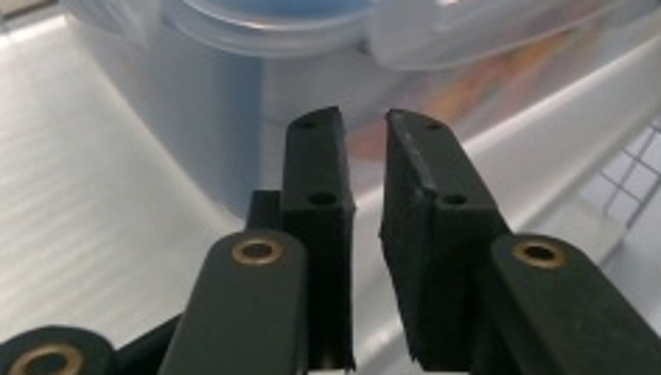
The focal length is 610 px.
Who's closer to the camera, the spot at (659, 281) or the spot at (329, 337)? the spot at (329, 337)
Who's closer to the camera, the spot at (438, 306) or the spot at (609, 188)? the spot at (438, 306)
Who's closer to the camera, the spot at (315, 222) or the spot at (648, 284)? the spot at (315, 222)
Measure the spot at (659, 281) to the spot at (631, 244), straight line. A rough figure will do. 3 cm
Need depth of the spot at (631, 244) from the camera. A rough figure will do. 41 cm
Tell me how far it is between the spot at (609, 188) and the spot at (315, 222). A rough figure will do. 41 cm
